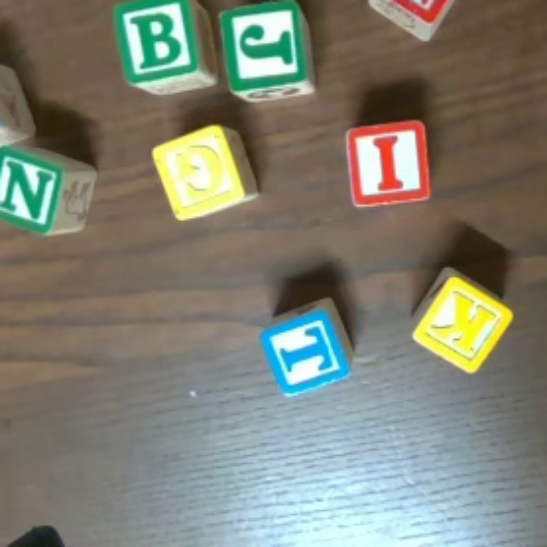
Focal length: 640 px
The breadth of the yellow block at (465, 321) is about 3.2 cm.
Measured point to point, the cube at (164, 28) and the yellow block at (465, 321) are 16.2 cm apart.
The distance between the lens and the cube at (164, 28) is 24.2 cm.
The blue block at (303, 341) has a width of 3.3 cm.
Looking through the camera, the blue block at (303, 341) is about 26.4 cm away.
